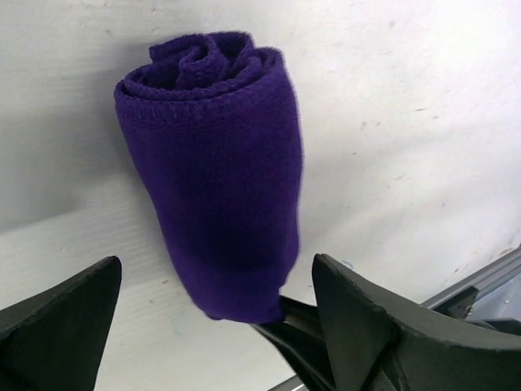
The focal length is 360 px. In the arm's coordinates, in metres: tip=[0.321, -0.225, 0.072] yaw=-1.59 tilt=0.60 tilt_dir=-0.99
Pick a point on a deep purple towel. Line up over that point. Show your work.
Deep purple towel: at (207, 114)
Where the gripper would land: (211, 251)
Error right in the picture ≈ -0.003 m
Error up in the picture ≈ 0.061 m
Picture right, in the arm's axes = (cos(yaw), sin(yaw)) = (cos(-1.59), sin(-1.59)) = (-0.019, -1.000)
Picture up, in the arm's axes = (-sin(yaw), cos(yaw)) = (1.000, -0.019)
Move = error right * picture right + error up * picture up = -0.003 * (-0.019, -1.000) + 0.061 * (1.000, -0.019) = (0.061, 0.002) m
Target = tip + move = (0.321, -0.225) + (0.061, 0.002) = (0.382, -0.223) m
Distance to move = sqrt(0.061^2 + 0.002^2) = 0.061 m
Lined up before the move (within 0.02 m)? 0.061 >= 0.02, so no
